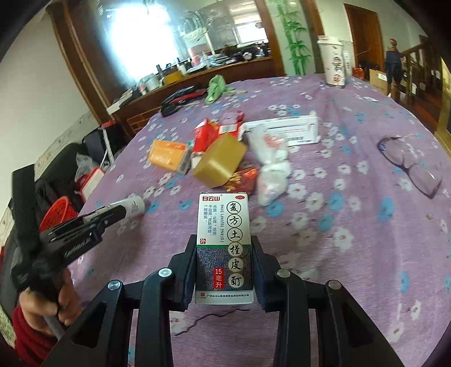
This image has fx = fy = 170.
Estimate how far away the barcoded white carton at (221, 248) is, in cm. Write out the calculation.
Real span ≈ 3.4 cm
Edges: (196, 249), (251, 248)
Span in the image = sqrt((251 - 196)^2 + (249 - 248)^2) = 55 px
Depth = focal length * real span / span in the image = 170 * 3.4 / 55 = 10.5 cm
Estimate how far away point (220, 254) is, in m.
0.102
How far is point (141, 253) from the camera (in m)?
0.203
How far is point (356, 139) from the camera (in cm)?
21.5
